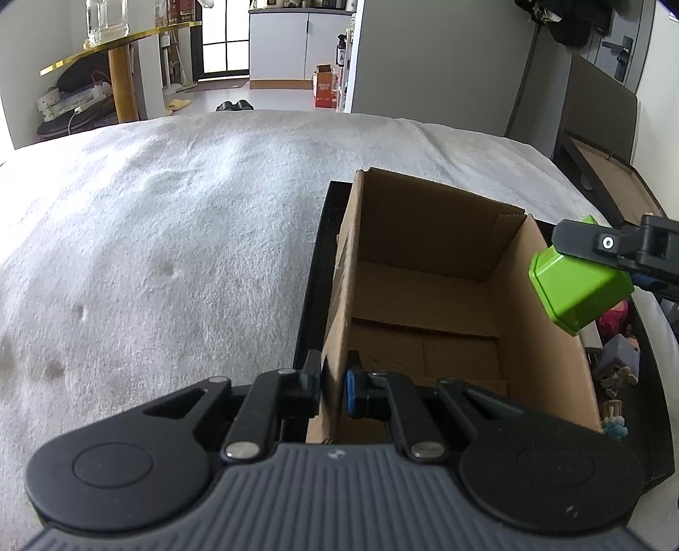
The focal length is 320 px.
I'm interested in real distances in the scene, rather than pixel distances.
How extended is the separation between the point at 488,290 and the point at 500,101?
155.5 cm

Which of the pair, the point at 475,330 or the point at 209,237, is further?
the point at 209,237

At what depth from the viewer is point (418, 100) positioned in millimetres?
1307

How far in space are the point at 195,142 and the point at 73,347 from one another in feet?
1.363

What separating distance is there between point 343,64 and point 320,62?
2.780ft

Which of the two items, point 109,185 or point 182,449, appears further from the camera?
point 109,185

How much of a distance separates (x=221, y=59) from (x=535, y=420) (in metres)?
3.261

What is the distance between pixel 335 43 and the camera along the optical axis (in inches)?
74.99

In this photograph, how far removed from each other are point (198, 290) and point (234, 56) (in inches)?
118.89

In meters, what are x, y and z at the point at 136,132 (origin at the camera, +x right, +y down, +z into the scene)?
(-0.417, -0.315, 0.516)

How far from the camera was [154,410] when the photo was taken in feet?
0.228

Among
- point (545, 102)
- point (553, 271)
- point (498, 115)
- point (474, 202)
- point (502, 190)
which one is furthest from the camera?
point (498, 115)

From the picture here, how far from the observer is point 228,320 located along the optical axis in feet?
0.751

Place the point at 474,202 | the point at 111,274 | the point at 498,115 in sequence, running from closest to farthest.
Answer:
1. the point at 474,202
2. the point at 111,274
3. the point at 498,115

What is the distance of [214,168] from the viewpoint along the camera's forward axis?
0.412 metres

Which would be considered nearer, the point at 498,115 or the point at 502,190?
the point at 502,190

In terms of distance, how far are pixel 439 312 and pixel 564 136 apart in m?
0.731

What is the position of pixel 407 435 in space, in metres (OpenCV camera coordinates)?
(0.016, 0.034, 0.063)

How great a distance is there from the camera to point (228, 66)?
234.7cm

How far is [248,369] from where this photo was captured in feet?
0.669

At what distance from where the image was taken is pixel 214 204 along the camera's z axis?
337 millimetres

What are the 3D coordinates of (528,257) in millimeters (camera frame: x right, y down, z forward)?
(143, -18, 199)

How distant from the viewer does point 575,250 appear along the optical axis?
0.097 metres
